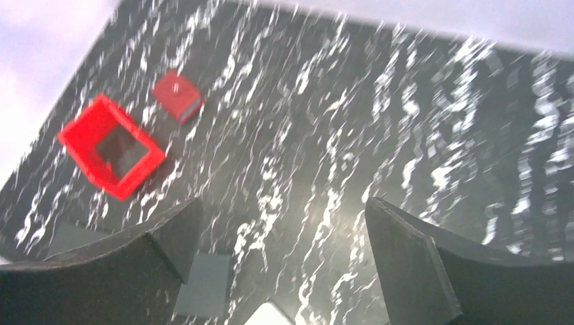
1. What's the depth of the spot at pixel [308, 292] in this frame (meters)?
It's roughly 0.480 meters from the lens.
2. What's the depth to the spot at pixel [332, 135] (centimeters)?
55.7 centimeters, roughly.
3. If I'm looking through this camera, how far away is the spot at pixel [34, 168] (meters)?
Around 0.658 meters.
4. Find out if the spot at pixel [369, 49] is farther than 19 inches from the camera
Yes
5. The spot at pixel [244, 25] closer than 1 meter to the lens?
Yes
